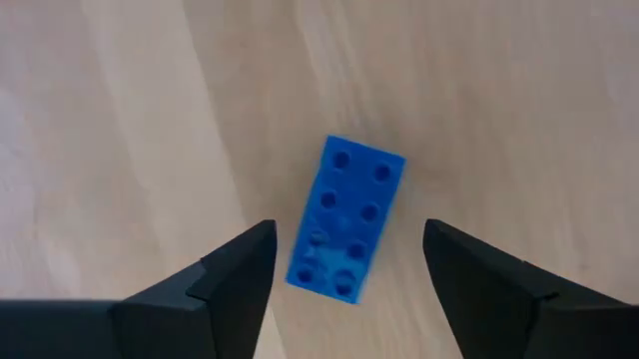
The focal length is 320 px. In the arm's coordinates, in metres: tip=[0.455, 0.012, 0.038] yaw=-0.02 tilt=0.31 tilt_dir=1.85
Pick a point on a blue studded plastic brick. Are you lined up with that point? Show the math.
Blue studded plastic brick: at (353, 189)
Going straight down, the gripper lands at: (352, 226)
Offset right in the picture ≈ 0.001 m
Offset up in the picture ≈ 0.015 m
Picture right, in the arm's axes = (cos(yaw), sin(yaw)) = (cos(-0.02), sin(-0.02)) = (1.000, -0.020)
Picture up, in the arm's axes = (-sin(yaw), cos(yaw)) = (0.020, 1.000)
Move = offset right × picture right + offset up × picture up = 0.001 × (1.000, -0.020) + 0.015 × (0.020, 1.000) = (0.001, 0.015) m
Goal = tip + move = (0.455, 0.012) + (0.001, 0.015) = (0.456, 0.027) m
Length of the move = √(0.001² + 0.015²) = 0.015 m
Lined up (within 0.02 m)? 0.015 < 0.02, so yes
